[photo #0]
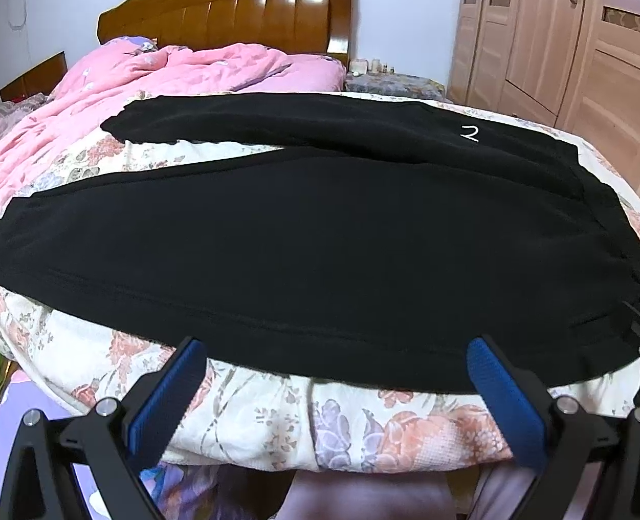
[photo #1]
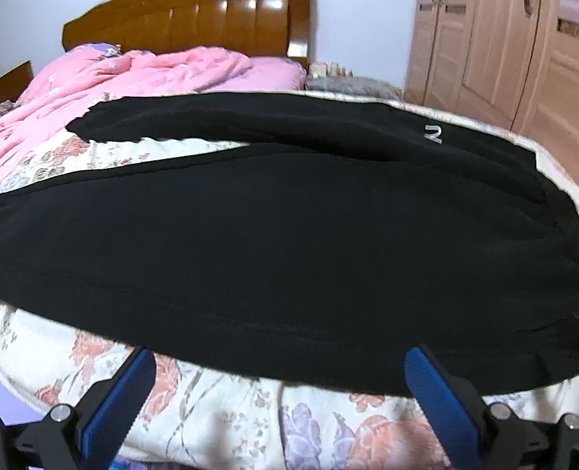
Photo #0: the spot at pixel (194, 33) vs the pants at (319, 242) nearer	the pants at (319, 242)
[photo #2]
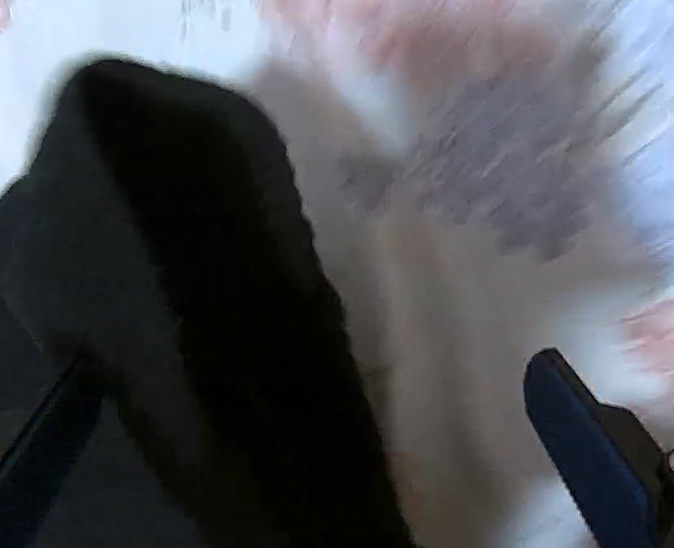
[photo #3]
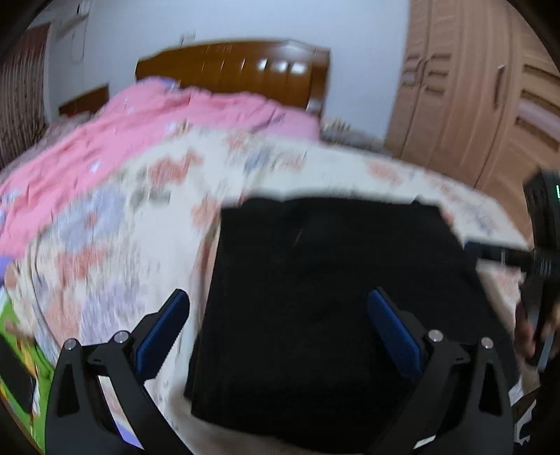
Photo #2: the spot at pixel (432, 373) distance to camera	189 mm
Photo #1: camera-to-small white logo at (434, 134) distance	395 mm
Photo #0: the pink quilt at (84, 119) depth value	701 mm
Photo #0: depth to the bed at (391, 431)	161 mm
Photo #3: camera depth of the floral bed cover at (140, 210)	266 mm
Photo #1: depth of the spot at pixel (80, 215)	269 mm
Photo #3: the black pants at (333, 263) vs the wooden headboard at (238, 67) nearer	the black pants
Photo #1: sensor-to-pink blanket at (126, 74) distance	1074 mm
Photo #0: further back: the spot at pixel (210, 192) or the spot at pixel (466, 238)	the spot at pixel (210, 192)
